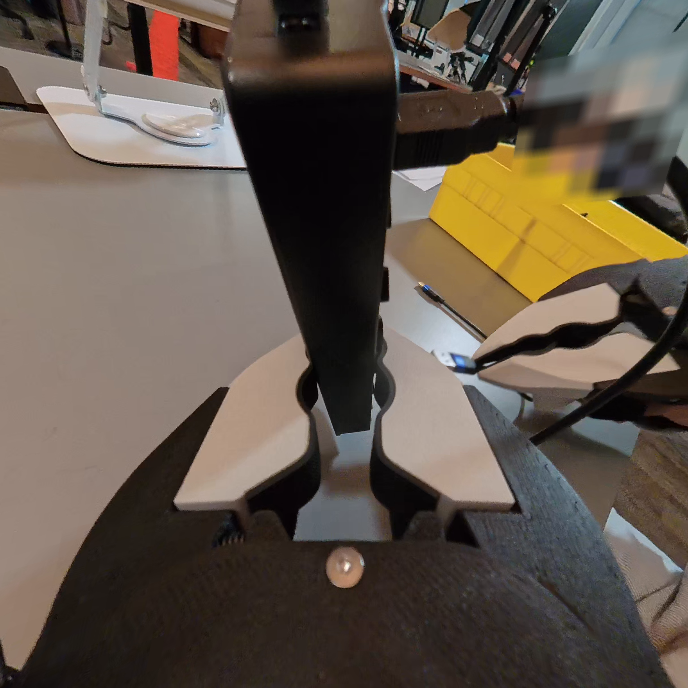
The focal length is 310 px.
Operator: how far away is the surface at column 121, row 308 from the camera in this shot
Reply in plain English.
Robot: The depth is 20.5 centimeters.
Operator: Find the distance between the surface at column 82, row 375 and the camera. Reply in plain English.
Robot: Roughly 17.0 centimeters.
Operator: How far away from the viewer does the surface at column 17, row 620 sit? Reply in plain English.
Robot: Approximately 10.8 centimeters.
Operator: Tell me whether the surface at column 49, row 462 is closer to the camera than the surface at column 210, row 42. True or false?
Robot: True.
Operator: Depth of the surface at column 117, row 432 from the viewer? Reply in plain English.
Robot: Estimated at 15.7 centimeters.
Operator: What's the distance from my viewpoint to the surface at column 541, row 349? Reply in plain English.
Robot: Close to 19.5 centimeters.
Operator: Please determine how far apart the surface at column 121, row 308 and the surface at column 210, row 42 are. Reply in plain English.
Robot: It's about 460.2 centimeters.
